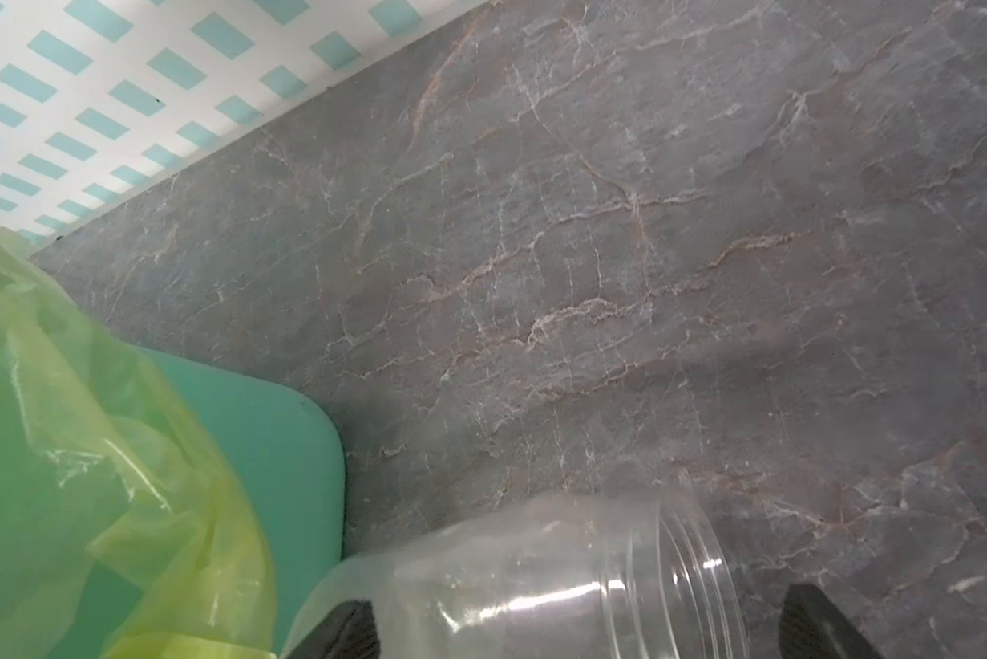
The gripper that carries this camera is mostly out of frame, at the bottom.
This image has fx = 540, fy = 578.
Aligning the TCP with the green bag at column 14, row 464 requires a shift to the left.
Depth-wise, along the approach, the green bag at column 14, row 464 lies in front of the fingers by 2.0 in.
